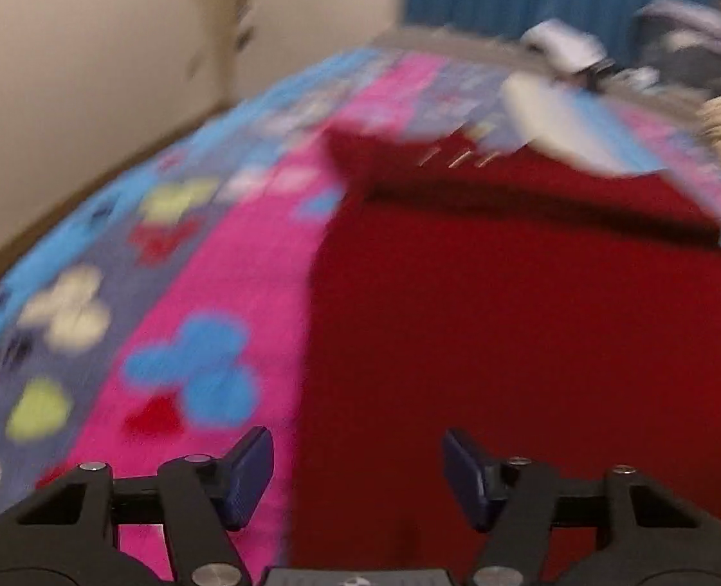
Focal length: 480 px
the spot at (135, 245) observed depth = 319 millimetres
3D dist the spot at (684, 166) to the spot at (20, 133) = 1719 millimetres
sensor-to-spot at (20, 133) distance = 1055 millimetres
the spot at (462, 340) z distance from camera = 265 millimetres
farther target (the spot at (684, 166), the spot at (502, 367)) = the spot at (684, 166)
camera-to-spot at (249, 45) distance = 1975 millimetres
